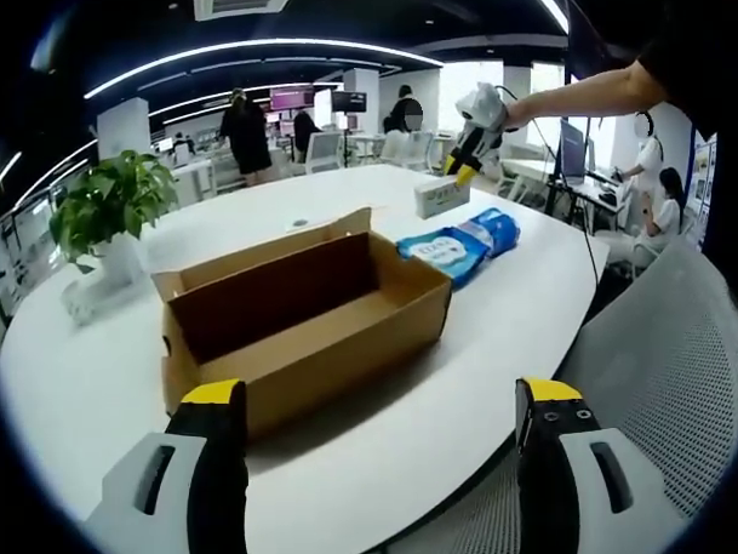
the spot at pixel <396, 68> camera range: 496.6 centimeters.
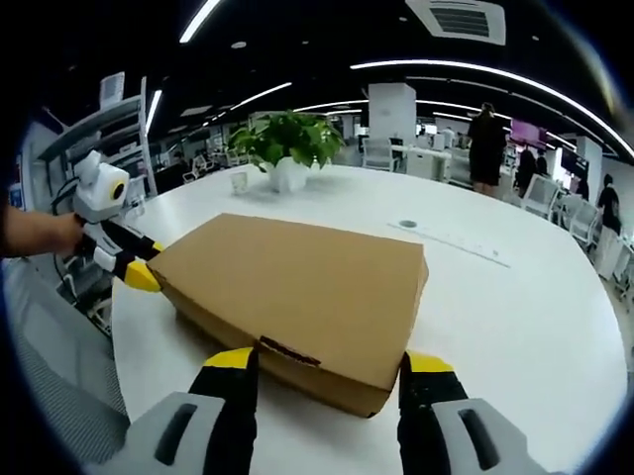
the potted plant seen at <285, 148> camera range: 58.0 centimeters.
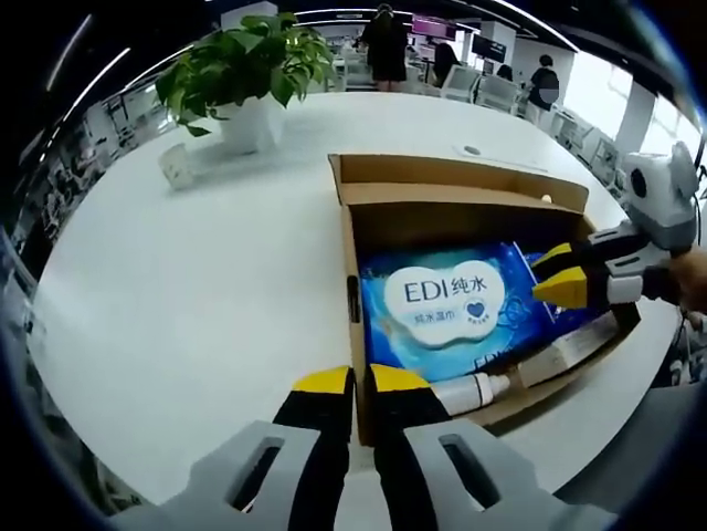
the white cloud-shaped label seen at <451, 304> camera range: 18.2 centimeters.
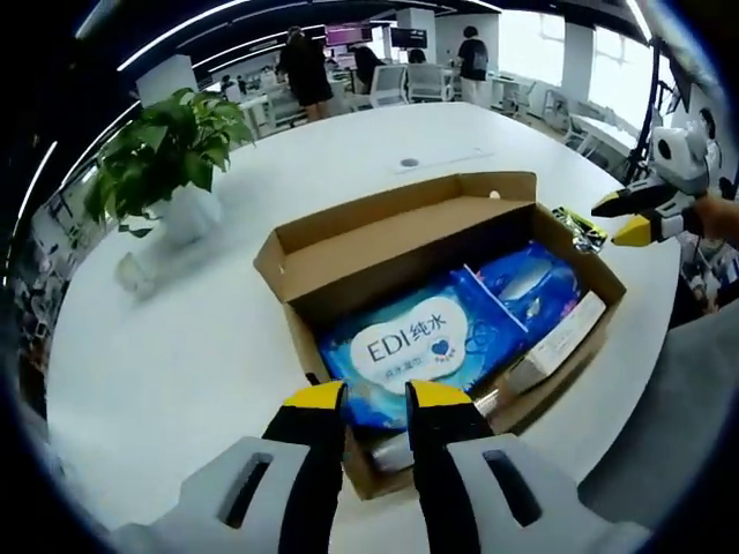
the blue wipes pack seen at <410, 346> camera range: 20.8 centimeters.
